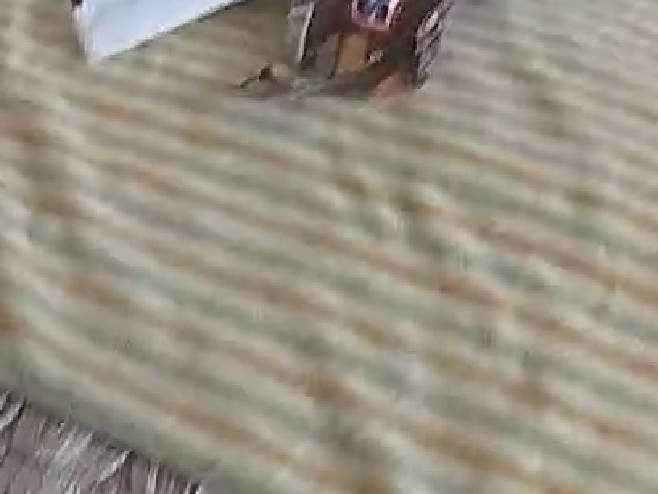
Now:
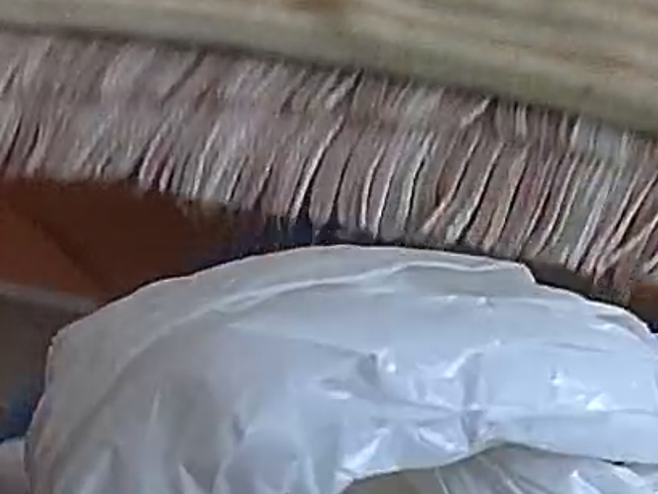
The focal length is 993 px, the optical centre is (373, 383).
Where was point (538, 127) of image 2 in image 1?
[165, 490]
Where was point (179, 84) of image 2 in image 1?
out of view
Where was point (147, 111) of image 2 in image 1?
out of view
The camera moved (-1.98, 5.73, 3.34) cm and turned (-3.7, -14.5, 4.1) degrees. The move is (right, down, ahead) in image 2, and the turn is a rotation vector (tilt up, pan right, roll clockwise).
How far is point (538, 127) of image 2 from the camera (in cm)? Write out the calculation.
In image 1: (165, 490)
Lens distortion: too large to triangulate
Estimated depth ≈ 17.7 cm
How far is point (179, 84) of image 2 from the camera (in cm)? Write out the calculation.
In image 1: out of view, so can't triangulate
Estimated depth ≈ 21.6 cm
